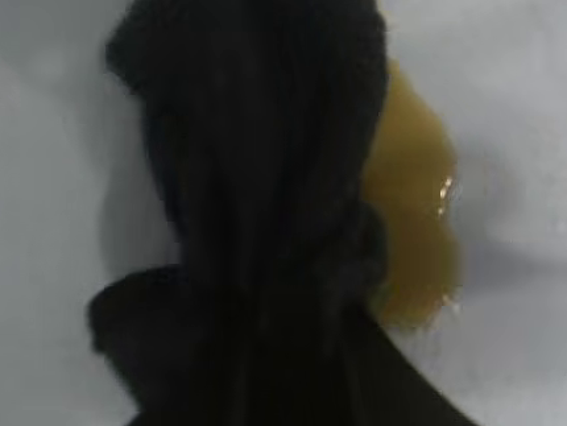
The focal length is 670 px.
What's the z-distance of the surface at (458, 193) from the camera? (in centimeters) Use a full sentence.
Measured from the camera, the surface at (458, 193) is 14.0 centimeters away.
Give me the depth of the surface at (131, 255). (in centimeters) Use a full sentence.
The surface at (131, 255) has a depth from the camera of 15.5 centimeters.
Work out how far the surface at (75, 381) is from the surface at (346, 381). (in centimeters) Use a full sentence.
The Euclidean distance from the surface at (75, 381) to the surface at (346, 381) measures 9.3 centimeters.
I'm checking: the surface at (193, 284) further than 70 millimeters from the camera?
yes
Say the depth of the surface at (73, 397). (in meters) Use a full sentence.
The camera is separated from the surface at (73, 397) by 0.161 meters.
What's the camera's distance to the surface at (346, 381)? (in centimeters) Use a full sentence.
The range from the camera to the surface at (346, 381) is 8.8 centimeters.
